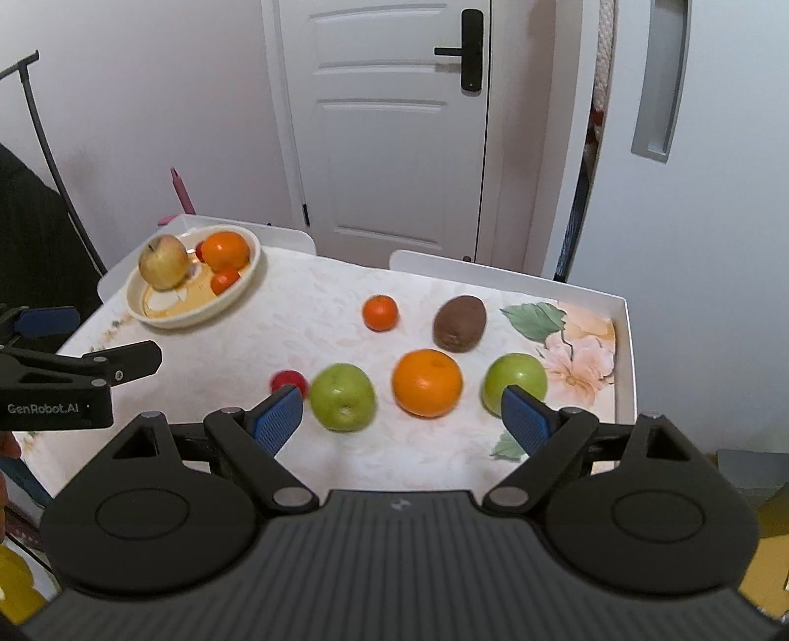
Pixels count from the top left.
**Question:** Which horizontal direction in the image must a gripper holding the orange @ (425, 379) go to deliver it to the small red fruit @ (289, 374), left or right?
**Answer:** left

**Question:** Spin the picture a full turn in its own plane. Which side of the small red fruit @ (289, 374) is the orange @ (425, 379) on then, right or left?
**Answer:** right

